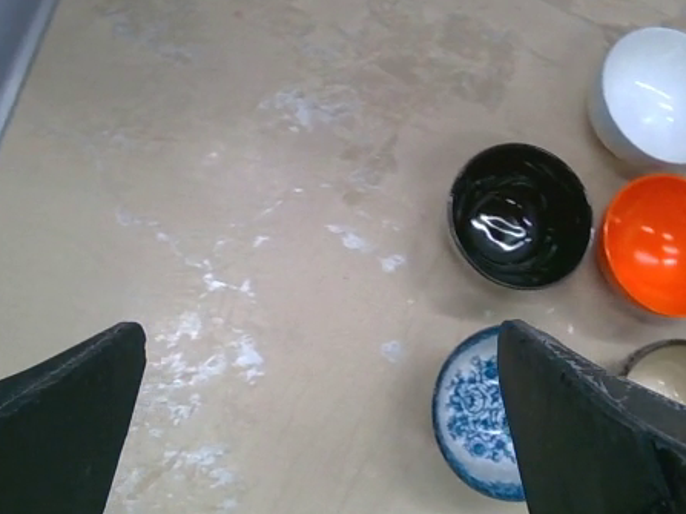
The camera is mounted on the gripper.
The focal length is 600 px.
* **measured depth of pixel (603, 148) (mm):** 520
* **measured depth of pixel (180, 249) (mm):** 464
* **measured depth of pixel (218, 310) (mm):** 458
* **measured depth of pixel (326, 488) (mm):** 444
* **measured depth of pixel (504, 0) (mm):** 539
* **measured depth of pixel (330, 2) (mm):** 518
